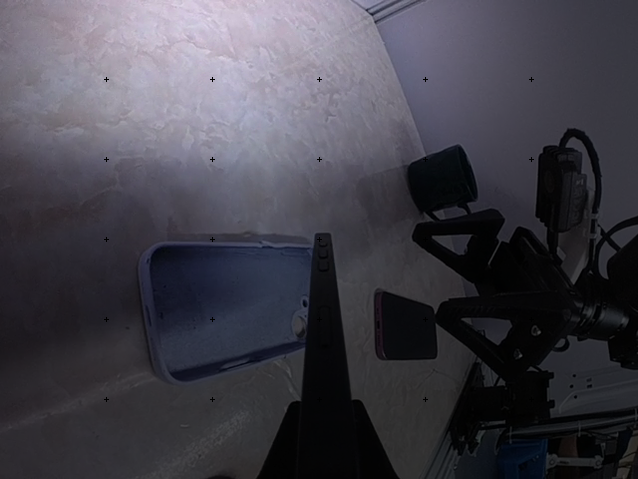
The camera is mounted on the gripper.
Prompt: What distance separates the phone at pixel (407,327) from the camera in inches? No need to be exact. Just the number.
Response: 15

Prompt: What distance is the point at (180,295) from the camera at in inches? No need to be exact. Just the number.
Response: 7

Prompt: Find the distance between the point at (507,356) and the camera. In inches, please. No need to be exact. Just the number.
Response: 8

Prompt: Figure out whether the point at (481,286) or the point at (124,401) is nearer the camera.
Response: point at (124,401)

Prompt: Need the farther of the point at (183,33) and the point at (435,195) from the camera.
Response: point at (435,195)

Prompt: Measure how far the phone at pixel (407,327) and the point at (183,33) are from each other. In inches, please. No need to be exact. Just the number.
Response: 14

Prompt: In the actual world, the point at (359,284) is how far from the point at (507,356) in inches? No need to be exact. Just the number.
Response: 6

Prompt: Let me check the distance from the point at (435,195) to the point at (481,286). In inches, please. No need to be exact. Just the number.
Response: 9

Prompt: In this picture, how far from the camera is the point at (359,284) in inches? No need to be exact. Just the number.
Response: 13

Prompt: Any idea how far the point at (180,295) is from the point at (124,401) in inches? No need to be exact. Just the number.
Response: 3

